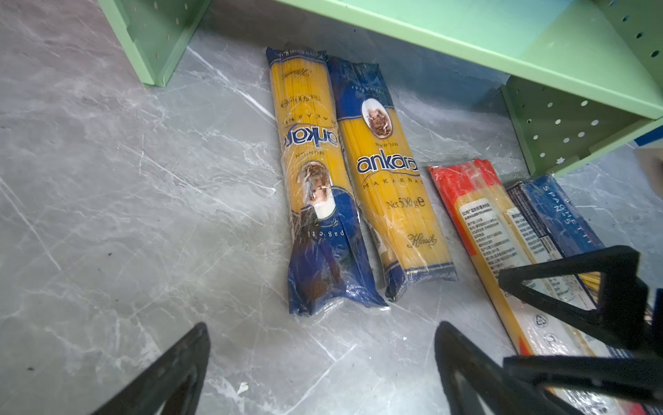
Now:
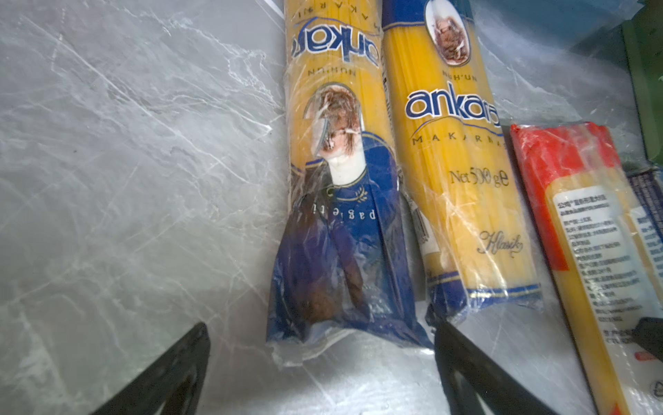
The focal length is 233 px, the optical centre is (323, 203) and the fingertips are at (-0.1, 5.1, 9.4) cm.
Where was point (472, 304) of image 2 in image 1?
[408, 278]
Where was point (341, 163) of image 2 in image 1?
[321, 206]
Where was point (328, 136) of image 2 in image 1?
[312, 192]
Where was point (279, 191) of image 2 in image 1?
[285, 228]
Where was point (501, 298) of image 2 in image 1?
[424, 272]
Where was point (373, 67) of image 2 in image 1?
[333, 147]
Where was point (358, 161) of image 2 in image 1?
[331, 203]
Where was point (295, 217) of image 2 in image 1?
[298, 241]
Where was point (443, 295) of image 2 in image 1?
[392, 277]
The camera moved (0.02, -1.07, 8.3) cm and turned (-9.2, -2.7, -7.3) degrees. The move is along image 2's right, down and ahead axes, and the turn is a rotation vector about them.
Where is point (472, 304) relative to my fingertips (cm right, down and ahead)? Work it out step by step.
In image 1: (408, 278)
Lens distortion: small
Corrected for the turn = (408, 278) rotated by (9.2, 2.7, 7.3) degrees = (409, 250)
Shift in x = 409 - 472 = -63 px
Pixels from centre = 409 - 323 = 86 px
Depth = (focal length × move right - pixels from centre × move ahead) / shift = (233 × 0.02 - 86 × 8.3) / (-63) = (4.66 - 713.8) / (-63) = -709.14 / (-63) = 11.3 cm
Right of the camera ≈ 7.3 cm
Down from the camera ≈ 4.6 cm
From the fingertips = (right, down, depth) - fingertips = (7.3, 4.6, 11.3) - (-0.1, 5.1, 9.4) = (7.4, -0.5, 1.9) cm
If I closed now, would that point be between the fingertips? no
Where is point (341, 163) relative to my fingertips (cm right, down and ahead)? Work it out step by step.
In image 1: (321, 206)
Lens distortion: small
Corrected for the turn = (321, 206) rotated by (9.2, 2.7, 7.3) degrees = (334, 169)
Shift in x = 334 - 341 = -7 px, too small to triangulate
Depth ≈ 11.7 cm
Right of the camera = (x - centre x) × depth / focal length = (341 - 323) × 11.7 / 233 = 0.9 cm
Down from the camera = (y - centre y) × depth / focal length = (163 - 203) × 11.7 / 233 = -2.0 cm
From the fingertips = (right, down, depth) - fingertips = (0.9, -2.0, 11.7) - (-0.1, 5.1, 9.4) = (1.0, -7.1, 2.3) cm
If I closed now, would that point be between the fingertips? no
